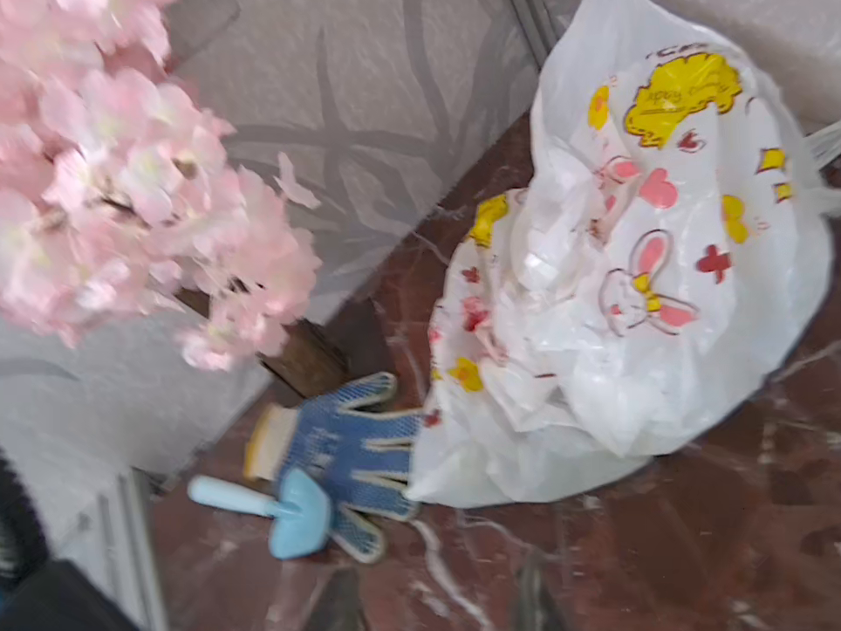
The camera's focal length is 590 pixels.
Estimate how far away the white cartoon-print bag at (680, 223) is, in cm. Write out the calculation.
Real span ≈ 21.9 cm
Edges: (534, 156), (824, 290)
Apparent span = √((824 − 534)² + (290 − 156)²) = 319 px
Distance from the camera = focal length × real span / apparent span = 590 × 21.9 / 319 = 40.5 cm
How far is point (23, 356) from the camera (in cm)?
61.4
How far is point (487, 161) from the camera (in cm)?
72.9
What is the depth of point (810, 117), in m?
0.552
